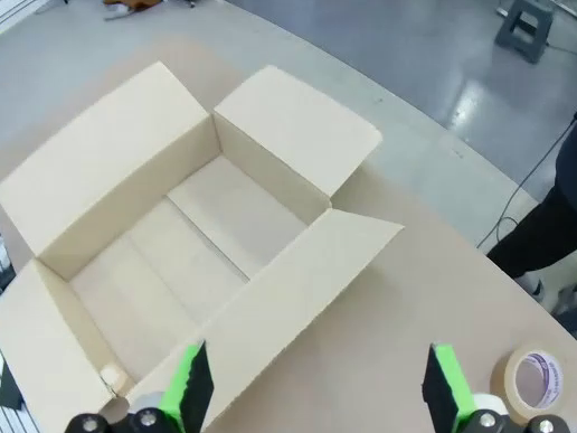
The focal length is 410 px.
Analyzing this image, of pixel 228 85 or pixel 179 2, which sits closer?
pixel 228 85

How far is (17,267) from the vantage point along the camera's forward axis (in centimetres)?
60.0

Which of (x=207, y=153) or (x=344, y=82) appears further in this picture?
(x=344, y=82)

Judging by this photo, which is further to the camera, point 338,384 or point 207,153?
point 207,153

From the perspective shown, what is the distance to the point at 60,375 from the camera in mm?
402

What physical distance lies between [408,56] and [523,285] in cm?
150.5

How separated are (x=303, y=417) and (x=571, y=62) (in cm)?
311.4

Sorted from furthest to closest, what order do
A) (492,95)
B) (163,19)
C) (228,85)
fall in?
(163,19)
(492,95)
(228,85)

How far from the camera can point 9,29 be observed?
2890mm

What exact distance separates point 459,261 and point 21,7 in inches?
164.24

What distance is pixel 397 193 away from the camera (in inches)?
25.01

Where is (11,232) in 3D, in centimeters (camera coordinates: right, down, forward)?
(-53.2, 2.2, 63.7)

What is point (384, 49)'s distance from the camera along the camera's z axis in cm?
226.2

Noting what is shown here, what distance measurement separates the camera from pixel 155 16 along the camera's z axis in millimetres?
2593

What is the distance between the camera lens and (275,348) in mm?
350

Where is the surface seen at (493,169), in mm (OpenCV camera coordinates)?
(998, -240, 1762)

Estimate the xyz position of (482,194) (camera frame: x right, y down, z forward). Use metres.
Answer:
(0.892, -0.112, 1.689)

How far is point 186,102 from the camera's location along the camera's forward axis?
59.9 centimetres

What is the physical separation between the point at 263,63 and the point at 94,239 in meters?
1.883

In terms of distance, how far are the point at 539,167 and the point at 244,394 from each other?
192.7 centimetres

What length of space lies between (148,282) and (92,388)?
0.676 ft

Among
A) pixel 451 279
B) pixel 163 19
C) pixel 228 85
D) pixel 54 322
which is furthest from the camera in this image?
pixel 163 19

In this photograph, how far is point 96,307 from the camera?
55.3 centimetres
